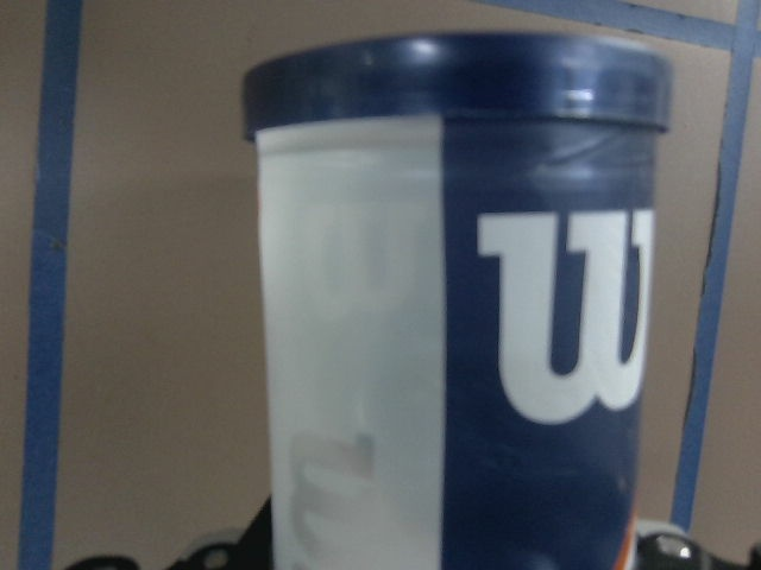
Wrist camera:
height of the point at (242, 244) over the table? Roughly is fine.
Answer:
0 centimeters
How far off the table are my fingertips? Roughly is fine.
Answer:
4 centimeters
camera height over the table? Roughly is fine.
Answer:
19 centimeters
